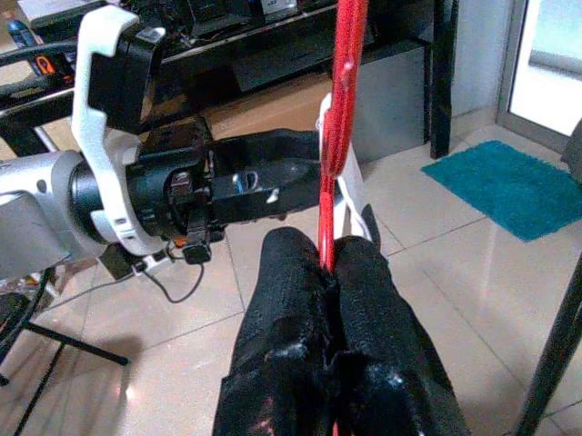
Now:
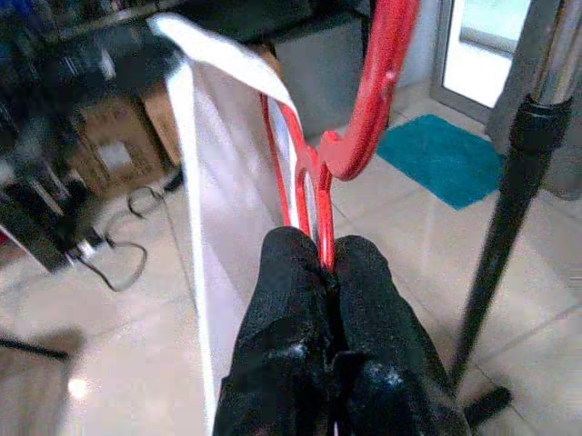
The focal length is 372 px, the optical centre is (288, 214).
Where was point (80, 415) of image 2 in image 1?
[136, 420]
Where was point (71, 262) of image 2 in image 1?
[135, 272]
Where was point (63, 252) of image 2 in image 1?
[129, 263]
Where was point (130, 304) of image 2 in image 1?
[186, 317]
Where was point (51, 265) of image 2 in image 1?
[118, 274]
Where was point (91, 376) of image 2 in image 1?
[148, 382]
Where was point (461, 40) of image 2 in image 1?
[531, 63]
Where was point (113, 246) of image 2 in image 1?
[173, 260]
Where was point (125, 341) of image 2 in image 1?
[179, 352]
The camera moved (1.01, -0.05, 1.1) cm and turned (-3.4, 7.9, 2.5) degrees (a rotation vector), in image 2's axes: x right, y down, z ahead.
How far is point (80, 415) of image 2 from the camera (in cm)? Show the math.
Match in image 1: (136, 420)
Lens distortion: small
Without the rotation = (136, 420) rotated by (3.4, -7.9, -2.5) degrees = (88, 412)
Parallax in x = 88 - 80 = 8 px, too small to triangulate
Depth ~ 86.2 cm
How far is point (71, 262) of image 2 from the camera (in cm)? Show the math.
Match in image 1: (135, 272)
Lens distortion: small
Without the rotation = (135, 272) rotated by (3.4, -7.9, -2.5) degrees = (75, 261)
Parallax in x = 75 - 71 = 4 px, too small to triangulate
Depth ~ 125.5 cm
